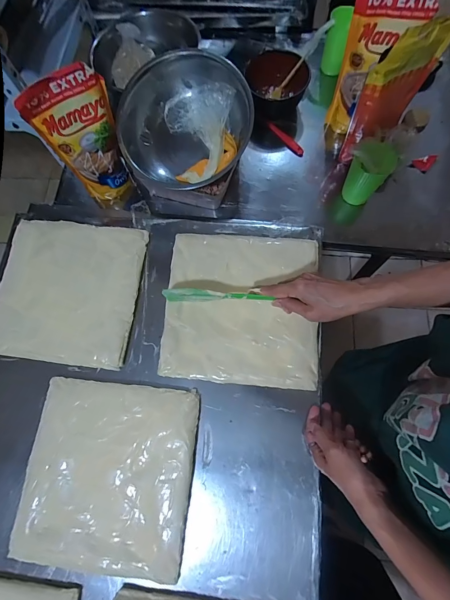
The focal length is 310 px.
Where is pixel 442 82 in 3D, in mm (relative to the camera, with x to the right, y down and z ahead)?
(518, -518, 729)

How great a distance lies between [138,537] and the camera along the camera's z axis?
0.43 meters

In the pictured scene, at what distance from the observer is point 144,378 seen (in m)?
0.50

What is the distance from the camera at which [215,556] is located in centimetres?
43.5

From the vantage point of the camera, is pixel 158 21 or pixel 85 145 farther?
pixel 158 21

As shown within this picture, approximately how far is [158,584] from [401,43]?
33.95 inches

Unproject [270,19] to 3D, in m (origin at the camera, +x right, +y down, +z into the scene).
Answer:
(0.118, -0.723, 0.788)

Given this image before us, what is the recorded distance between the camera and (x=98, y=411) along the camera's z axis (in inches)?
18.90

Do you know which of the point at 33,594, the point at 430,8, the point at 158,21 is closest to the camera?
the point at 33,594

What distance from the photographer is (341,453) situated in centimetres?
37.9

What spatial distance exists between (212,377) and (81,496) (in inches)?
10.03

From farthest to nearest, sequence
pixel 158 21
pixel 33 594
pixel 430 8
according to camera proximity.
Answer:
pixel 158 21, pixel 430 8, pixel 33 594

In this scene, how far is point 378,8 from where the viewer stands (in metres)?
0.50

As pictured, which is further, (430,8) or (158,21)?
(158,21)

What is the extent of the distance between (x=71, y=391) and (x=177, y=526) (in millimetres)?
259

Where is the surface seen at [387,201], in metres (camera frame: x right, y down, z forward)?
(0.369, -0.224, 0.693)

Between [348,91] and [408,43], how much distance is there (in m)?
0.17

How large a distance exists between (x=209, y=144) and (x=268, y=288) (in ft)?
1.19

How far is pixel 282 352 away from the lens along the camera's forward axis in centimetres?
48.5

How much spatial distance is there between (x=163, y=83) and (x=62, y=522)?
796 millimetres

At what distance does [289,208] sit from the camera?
0.66m

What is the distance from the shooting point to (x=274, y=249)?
0.53 m
